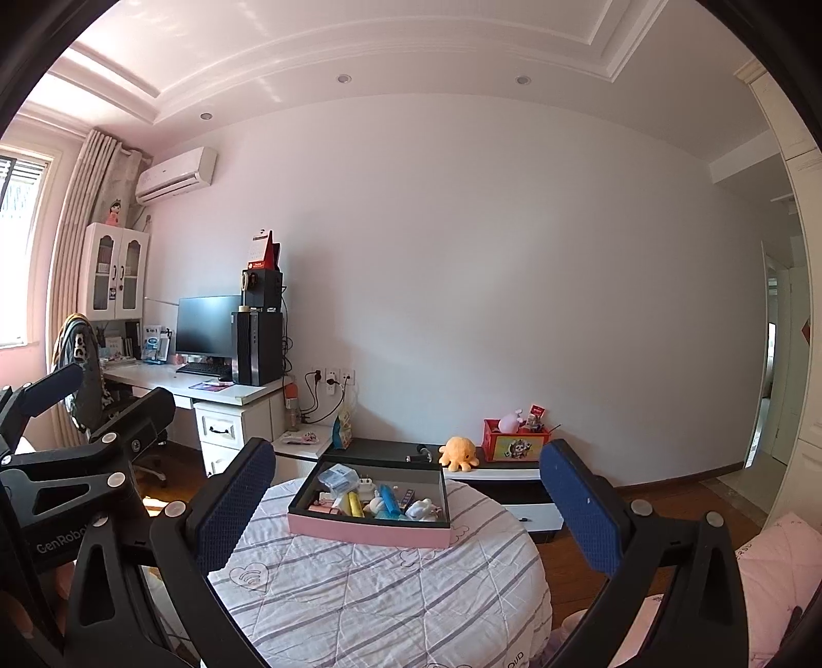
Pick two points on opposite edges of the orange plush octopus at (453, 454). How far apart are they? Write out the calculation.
True size: about 17.3 cm
Edge pixels: (440, 454), (476, 454)
Apparent size = 476 - 440 = 36 px
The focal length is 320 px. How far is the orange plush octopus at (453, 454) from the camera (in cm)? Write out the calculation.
Distance = focal length * true size / apparent size = 320 * 17.3 / 36 = 153.8 cm
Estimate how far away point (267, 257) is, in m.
1.487
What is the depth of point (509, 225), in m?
1.604
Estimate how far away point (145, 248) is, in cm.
181.6
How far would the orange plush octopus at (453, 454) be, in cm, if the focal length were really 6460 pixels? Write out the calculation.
Distance = focal length * true size / apparent size = 6460 * 17.3 / 36 = 3104.4 cm
